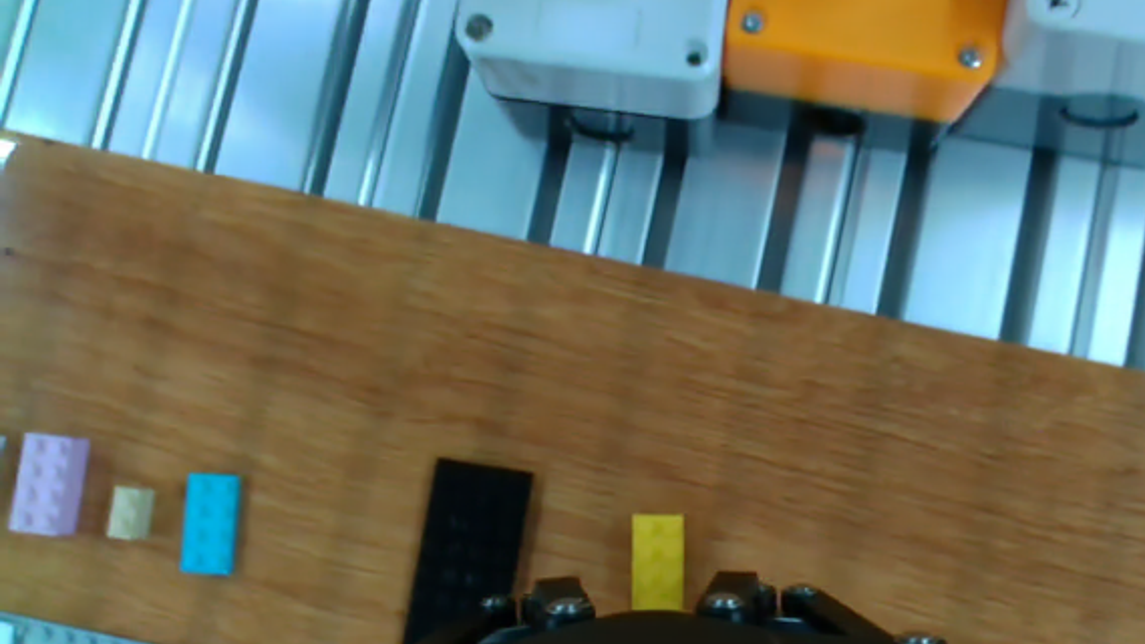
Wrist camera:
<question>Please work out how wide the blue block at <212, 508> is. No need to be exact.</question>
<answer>Best guess: 17 mm.</answer>
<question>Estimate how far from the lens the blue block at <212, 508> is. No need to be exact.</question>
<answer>It's roughly 299 mm from the lens.</answer>
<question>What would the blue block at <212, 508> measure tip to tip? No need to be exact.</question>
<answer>Estimated 32 mm.</answer>
